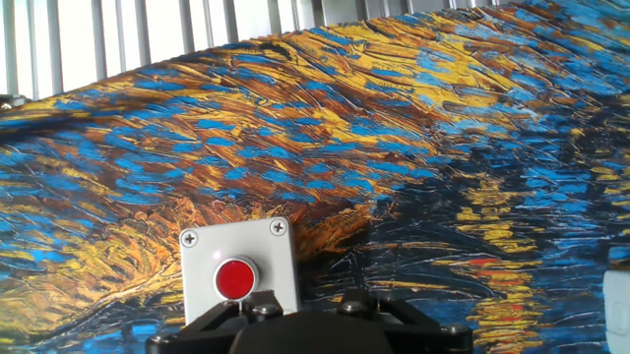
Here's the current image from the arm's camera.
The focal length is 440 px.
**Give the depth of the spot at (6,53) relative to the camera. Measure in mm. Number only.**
398

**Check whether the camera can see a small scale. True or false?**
false

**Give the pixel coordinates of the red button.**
(234,278)

